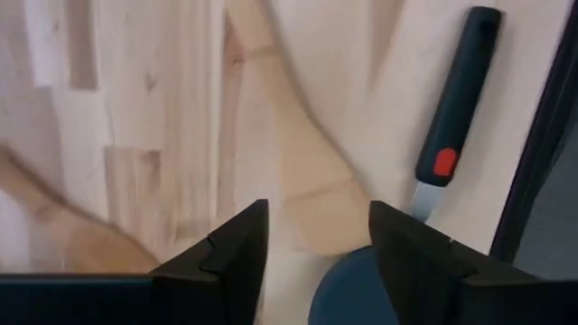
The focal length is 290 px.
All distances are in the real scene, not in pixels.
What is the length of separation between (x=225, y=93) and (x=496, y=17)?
0.184 m

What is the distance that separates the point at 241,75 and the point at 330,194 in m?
0.110

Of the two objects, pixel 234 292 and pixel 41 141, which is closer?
pixel 234 292

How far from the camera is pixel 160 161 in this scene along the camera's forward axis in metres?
0.223

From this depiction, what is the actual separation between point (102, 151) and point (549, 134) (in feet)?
1.097

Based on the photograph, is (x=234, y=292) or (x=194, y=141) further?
(x=194, y=141)

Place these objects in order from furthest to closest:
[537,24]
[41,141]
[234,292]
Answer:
[41,141]
[537,24]
[234,292]

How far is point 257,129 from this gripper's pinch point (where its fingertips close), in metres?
0.120

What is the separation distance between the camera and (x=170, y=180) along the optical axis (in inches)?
8.92

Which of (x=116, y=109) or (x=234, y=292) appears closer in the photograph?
(x=234, y=292)

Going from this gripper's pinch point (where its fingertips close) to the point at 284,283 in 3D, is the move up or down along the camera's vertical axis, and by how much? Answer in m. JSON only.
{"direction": "down", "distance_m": 0.083}

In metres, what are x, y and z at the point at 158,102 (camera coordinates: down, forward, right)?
(-0.045, 0.210, -0.096)

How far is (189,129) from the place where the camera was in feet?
0.708

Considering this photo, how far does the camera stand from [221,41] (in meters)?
0.199

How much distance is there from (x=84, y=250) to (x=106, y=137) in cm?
10.0

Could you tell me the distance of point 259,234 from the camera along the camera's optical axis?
0.087m

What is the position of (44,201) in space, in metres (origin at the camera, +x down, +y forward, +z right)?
(0.029, 0.231, -0.197)

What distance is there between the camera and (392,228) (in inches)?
3.17

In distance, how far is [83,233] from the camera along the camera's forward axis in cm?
23.7

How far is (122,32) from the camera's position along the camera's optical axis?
0.647 ft

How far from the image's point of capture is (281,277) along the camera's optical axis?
251 millimetres

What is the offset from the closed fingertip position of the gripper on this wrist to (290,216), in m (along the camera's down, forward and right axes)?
(0.022, 0.125, -0.011)

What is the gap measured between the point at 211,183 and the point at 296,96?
9.3 cm

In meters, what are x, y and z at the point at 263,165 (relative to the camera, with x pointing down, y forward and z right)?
(0.000, 0.223, -0.021)

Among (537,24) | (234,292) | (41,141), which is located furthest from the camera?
(41,141)

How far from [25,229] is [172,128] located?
0.510 feet

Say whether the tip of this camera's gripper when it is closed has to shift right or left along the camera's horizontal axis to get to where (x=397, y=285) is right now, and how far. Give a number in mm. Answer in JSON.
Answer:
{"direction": "right", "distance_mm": 19}
